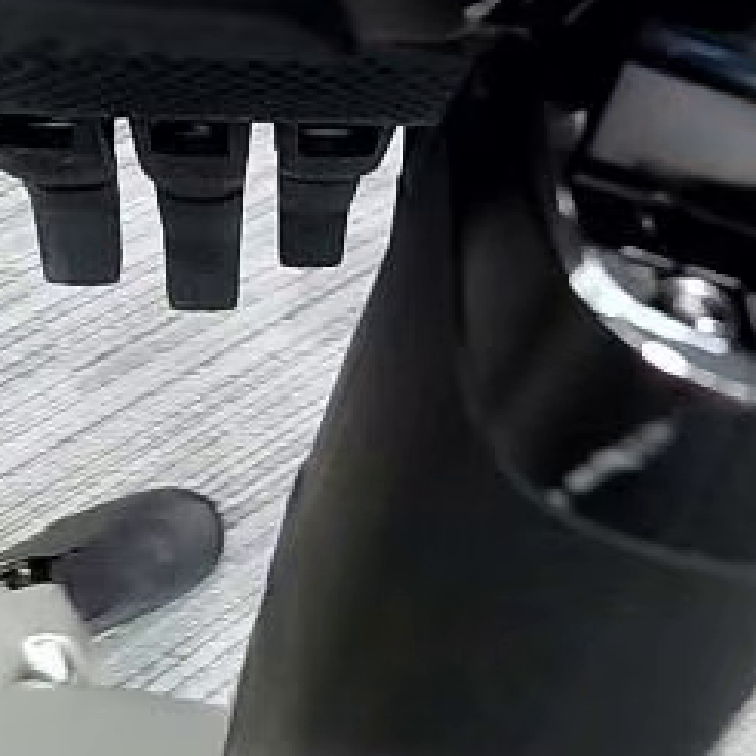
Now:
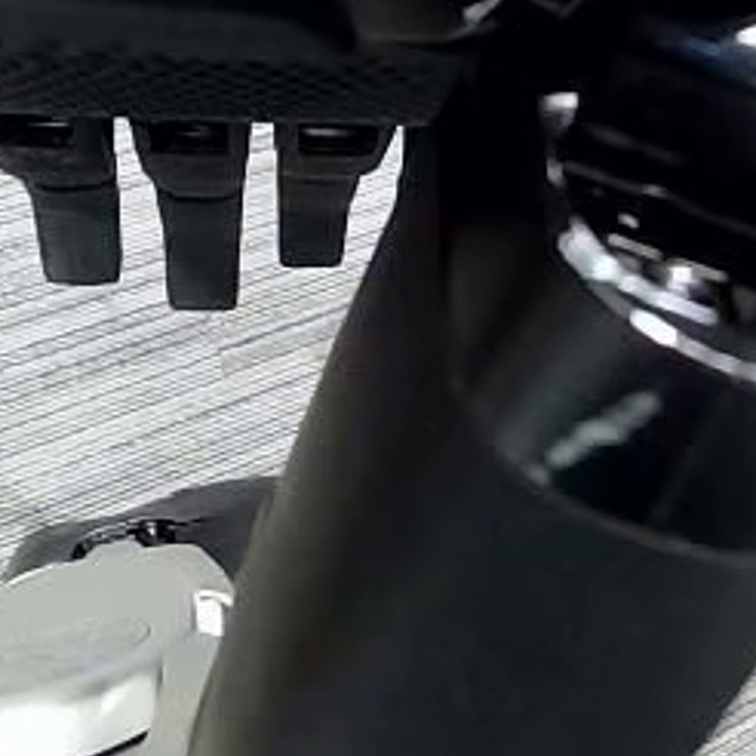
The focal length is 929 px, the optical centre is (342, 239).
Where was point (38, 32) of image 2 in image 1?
on the gripper
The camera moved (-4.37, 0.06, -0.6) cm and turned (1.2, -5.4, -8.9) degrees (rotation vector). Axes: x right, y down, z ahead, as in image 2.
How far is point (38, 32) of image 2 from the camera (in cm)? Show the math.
Same point in image 1: it moves with the camera, so can't triangulate
Depth ≈ 6.7 cm
